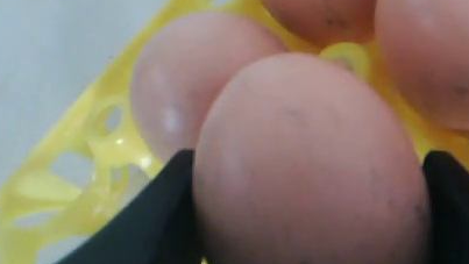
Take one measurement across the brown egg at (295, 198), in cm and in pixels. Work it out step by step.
Real size ≈ 3.9 cm
Edges: (194, 198), (427, 198)
Apparent size = 427 − 194 = 233 px
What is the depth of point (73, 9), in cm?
25.6
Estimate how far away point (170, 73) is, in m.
0.132
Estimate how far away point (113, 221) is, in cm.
9.1
